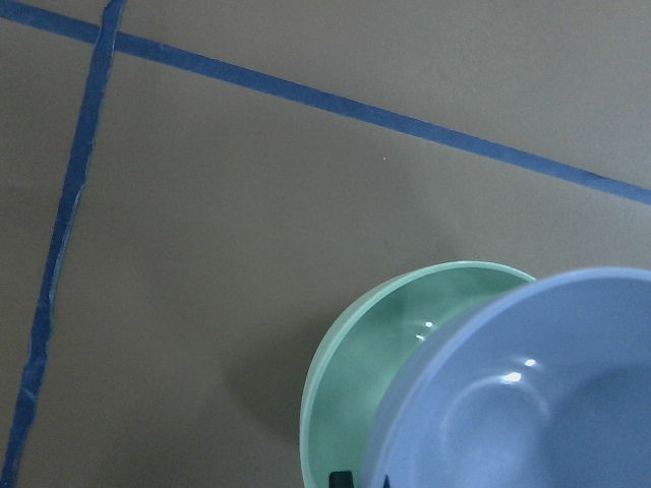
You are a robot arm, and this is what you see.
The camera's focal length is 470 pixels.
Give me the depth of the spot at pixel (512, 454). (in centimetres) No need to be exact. 21 cm.
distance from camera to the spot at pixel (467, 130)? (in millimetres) 279 mm.
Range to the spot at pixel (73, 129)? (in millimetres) 229 mm.
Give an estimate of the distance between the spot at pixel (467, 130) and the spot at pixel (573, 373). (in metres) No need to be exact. 0.15 m.
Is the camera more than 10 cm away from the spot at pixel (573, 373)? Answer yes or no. Yes.
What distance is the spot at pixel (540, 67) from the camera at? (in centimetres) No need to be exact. 29 cm.
